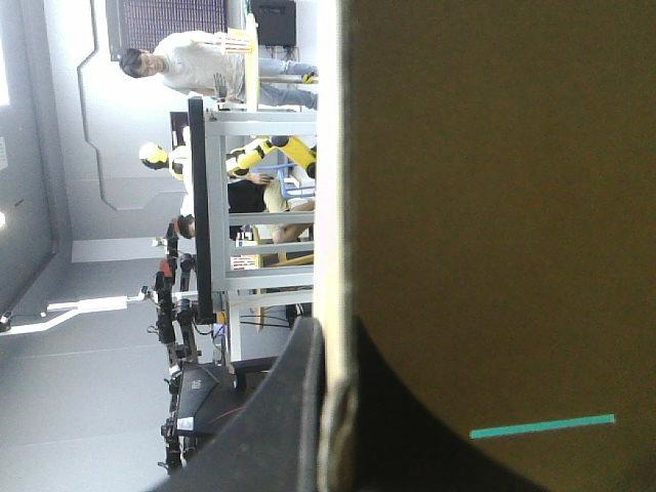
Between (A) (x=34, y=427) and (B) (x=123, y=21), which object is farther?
(B) (x=123, y=21)

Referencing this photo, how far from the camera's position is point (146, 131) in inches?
199.57

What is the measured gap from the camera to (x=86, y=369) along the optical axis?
3900 mm

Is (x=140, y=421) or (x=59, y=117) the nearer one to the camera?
(x=140, y=421)

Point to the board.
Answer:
(543,425)

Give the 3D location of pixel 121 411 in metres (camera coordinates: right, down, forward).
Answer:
(-1.400, 1.323, 3.540)

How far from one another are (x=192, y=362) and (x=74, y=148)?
380.1 cm

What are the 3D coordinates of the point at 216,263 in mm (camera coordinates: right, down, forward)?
(-359, 145, 1699)

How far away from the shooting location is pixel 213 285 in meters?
1.733

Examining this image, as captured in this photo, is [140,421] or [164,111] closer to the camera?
[140,421]

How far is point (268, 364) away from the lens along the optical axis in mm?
1891

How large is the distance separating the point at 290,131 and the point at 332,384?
1.690 metres

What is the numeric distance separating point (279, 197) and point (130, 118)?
2.718 m

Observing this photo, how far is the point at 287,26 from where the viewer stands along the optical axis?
13.579ft

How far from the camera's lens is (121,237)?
537.2 cm

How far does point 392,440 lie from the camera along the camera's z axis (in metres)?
0.069

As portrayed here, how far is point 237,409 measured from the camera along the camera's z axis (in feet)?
5.529

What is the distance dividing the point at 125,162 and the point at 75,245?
1.033m
